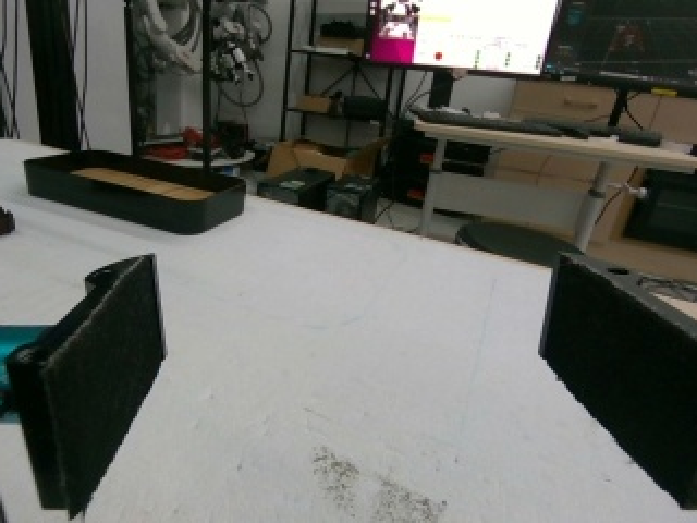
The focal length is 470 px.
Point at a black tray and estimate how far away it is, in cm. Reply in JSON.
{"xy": [133, 195], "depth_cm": 39.5}
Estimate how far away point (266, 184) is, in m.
1.657
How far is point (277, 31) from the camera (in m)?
3.052
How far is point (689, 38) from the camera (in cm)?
141.0
